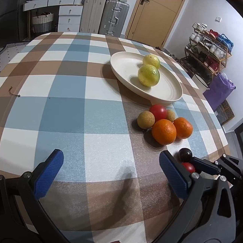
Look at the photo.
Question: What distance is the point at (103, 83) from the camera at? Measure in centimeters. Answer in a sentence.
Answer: The distance between the lens and the point at (103, 83) is 21.7 cm.

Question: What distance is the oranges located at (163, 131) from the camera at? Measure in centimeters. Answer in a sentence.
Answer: The distance between the lens and the oranges located at (163, 131) is 15.6 cm.

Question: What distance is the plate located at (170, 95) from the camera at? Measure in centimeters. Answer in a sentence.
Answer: The distance between the lens and the plate located at (170, 95) is 26.8 cm.

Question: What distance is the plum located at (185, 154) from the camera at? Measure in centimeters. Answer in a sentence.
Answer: The distance between the lens and the plum located at (185, 154) is 16.1 cm.

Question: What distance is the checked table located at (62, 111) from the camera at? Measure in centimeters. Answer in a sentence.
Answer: The distance between the lens and the checked table located at (62, 111) is 15.5 cm.

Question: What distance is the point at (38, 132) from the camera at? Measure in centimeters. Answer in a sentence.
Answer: The distance between the lens and the point at (38, 132) is 12.5 cm.

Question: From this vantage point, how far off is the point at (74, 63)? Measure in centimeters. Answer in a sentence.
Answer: The point at (74, 63) appears at a camera distance of 23.0 cm.

